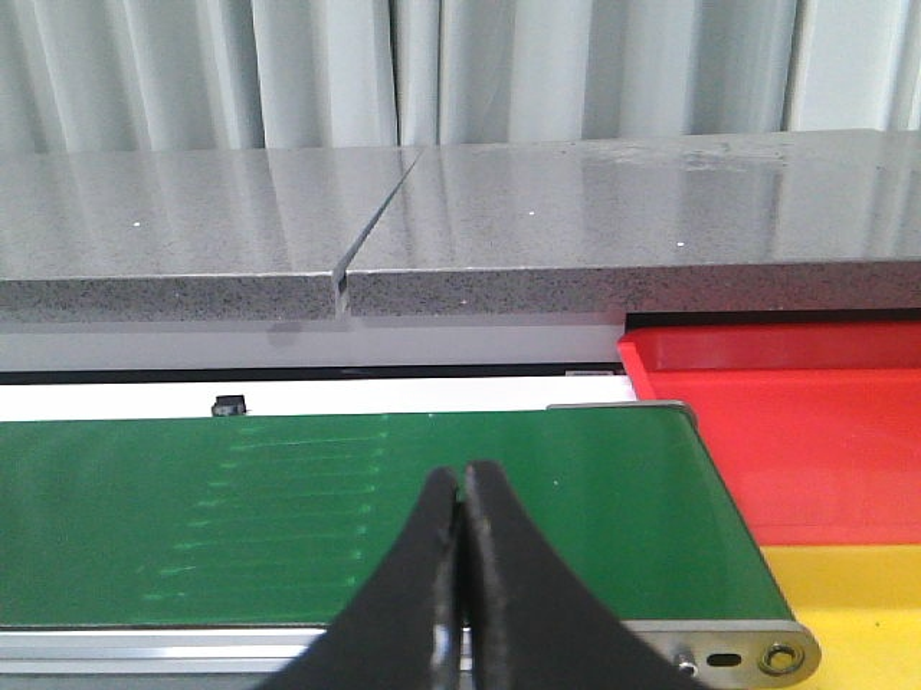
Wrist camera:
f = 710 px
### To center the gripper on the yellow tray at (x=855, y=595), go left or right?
right

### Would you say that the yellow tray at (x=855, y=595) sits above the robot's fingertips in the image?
no

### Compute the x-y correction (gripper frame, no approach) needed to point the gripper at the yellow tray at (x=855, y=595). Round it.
18 cm to the right, 16 cm down

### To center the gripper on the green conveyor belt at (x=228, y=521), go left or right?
left

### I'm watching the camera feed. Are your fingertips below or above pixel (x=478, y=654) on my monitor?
above

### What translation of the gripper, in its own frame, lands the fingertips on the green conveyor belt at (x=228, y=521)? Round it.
10 cm to the left, 12 cm down, 17 cm forward

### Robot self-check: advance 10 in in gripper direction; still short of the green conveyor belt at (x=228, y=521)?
no

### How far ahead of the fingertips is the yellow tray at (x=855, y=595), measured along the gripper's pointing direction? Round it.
17 cm

